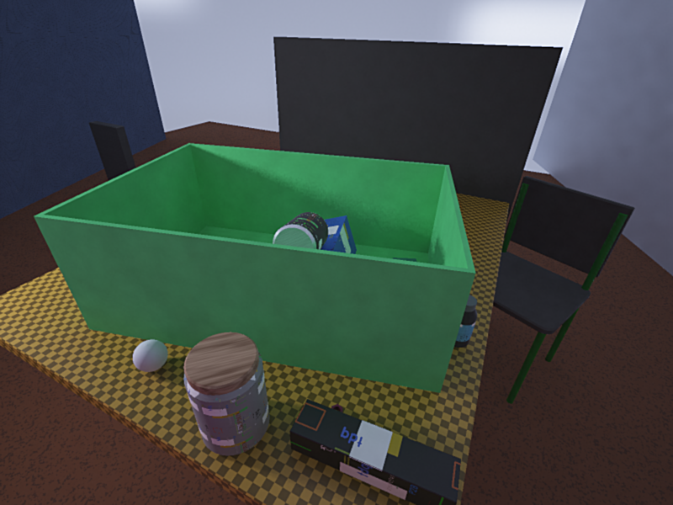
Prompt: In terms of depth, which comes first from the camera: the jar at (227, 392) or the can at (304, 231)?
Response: jar

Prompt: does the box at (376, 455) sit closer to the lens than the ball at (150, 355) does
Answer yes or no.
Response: Yes.

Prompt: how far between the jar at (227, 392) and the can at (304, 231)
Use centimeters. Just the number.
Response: 26.5

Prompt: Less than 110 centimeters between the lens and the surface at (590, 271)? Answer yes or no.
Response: No.

